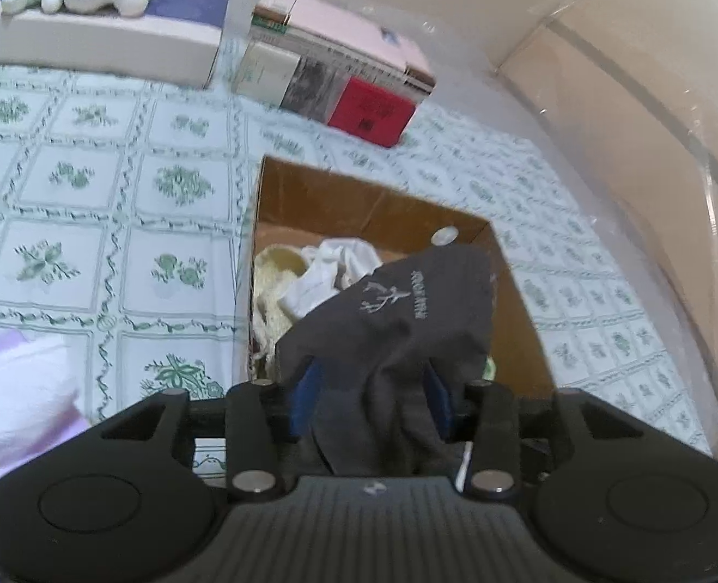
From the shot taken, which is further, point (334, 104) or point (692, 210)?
point (692, 210)

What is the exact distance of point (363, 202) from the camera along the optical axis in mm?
314

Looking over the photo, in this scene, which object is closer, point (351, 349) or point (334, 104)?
point (351, 349)

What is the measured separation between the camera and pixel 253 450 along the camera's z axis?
7.1 centimetres

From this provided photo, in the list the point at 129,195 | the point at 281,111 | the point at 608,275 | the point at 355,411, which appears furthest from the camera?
the point at 608,275

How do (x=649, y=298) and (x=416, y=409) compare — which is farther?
(x=649, y=298)

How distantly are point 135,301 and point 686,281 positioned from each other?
1.169m

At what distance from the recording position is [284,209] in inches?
12.07

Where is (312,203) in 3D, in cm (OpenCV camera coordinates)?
(-3.6, -6.7, 30.6)

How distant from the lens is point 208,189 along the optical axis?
309mm

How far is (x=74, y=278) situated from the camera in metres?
0.215

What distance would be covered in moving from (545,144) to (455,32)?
24.69 inches

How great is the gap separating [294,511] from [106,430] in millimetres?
47

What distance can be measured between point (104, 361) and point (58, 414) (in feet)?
0.315

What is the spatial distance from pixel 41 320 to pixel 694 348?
113.1cm

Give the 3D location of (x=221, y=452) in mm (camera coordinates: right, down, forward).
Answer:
(-75, 88, 202)

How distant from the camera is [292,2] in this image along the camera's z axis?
0.415 meters

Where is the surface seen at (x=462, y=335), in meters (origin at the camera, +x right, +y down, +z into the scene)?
(0.049, 0.021, 0.187)

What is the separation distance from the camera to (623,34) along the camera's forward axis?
0.957m

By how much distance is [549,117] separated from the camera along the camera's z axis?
1213mm

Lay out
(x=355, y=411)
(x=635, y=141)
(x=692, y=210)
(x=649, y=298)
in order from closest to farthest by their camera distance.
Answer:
(x=355, y=411), (x=649, y=298), (x=692, y=210), (x=635, y=141)

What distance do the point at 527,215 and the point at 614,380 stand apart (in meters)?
0.288

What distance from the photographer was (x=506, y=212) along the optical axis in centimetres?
55.8
